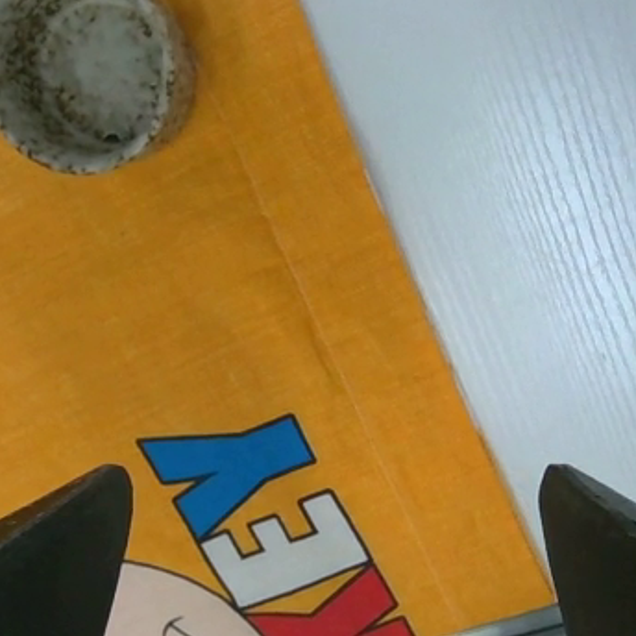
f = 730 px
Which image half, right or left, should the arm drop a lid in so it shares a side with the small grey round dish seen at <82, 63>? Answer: Left
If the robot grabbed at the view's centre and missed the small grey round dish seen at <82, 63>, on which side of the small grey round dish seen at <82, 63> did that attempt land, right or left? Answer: Right
